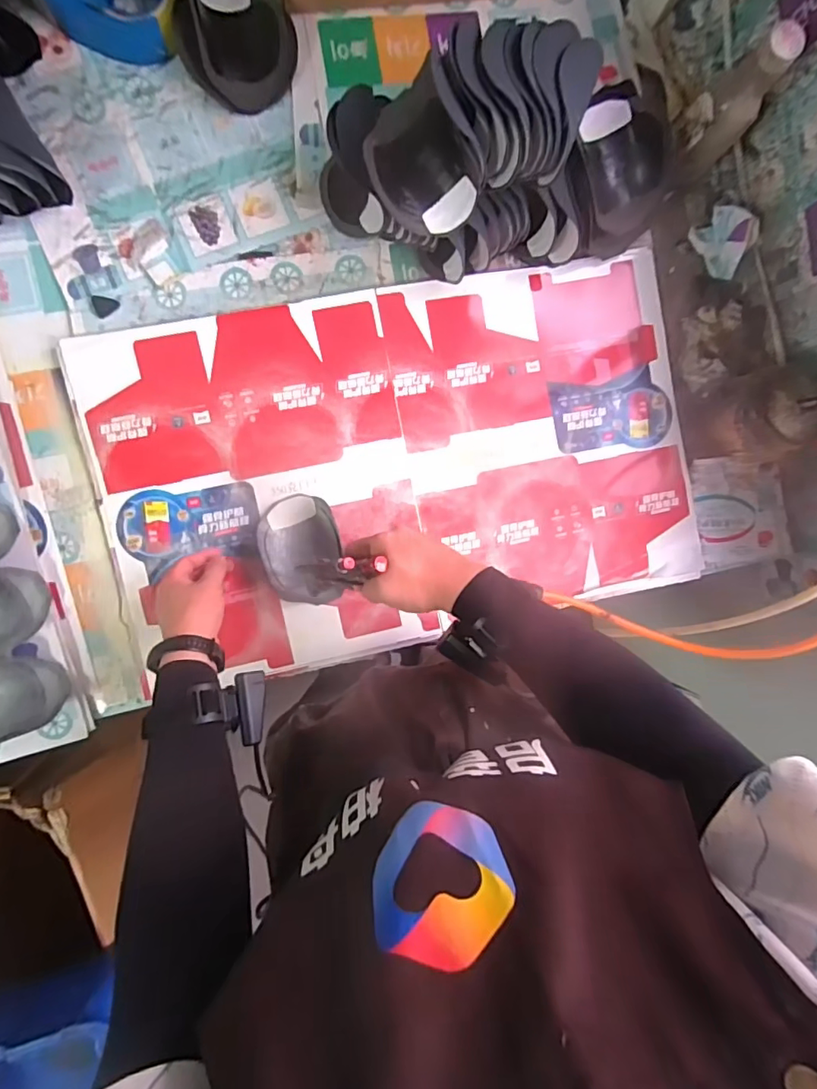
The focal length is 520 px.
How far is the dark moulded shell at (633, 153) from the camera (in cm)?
67.0
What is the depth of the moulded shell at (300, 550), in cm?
66.5
